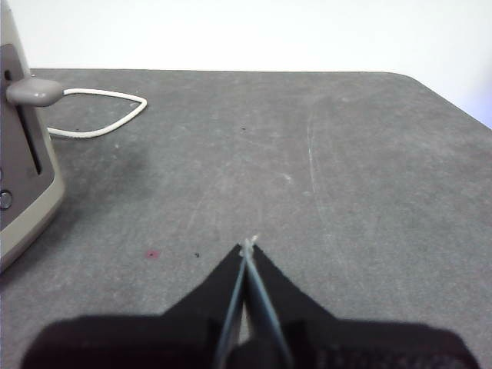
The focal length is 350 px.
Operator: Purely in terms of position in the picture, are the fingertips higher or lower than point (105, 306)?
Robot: In the picture, the fingertips appear higher than point (105, 306).
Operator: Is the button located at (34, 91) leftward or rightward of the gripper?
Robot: Going by the photo, left.
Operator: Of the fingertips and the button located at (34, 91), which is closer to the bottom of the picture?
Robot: The fingertips are closer to the bottom edge than the button located at (34, 91).
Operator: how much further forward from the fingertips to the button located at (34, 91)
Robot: About 122 millimetres, forward only.
